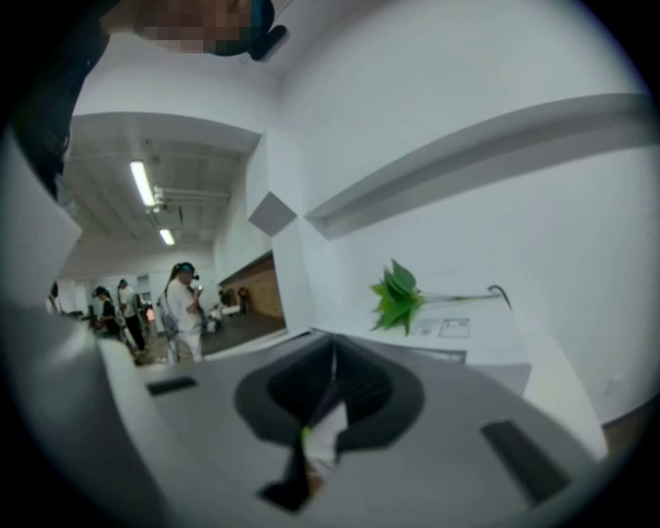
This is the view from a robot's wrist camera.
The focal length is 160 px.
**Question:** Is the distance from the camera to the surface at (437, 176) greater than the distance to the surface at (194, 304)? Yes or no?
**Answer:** No

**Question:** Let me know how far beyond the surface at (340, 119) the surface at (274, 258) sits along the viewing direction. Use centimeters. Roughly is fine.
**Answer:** 48cm

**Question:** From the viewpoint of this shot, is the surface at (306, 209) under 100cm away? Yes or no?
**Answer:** Yes

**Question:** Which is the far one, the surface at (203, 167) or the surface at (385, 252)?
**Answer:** The surface at (203, 167)

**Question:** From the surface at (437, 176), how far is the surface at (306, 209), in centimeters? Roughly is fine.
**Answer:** 65cm

